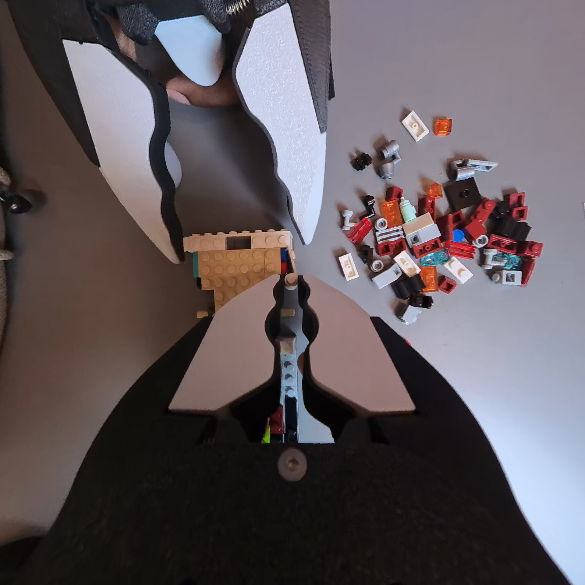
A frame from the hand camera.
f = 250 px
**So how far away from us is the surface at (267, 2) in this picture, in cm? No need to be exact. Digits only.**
8

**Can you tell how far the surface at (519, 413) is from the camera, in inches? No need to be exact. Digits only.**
6

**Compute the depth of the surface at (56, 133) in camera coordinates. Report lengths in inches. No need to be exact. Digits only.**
7

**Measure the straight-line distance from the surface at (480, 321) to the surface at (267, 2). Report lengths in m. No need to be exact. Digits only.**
0.19

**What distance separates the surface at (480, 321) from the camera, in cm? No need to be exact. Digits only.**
15

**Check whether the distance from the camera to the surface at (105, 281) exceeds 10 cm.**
Yes

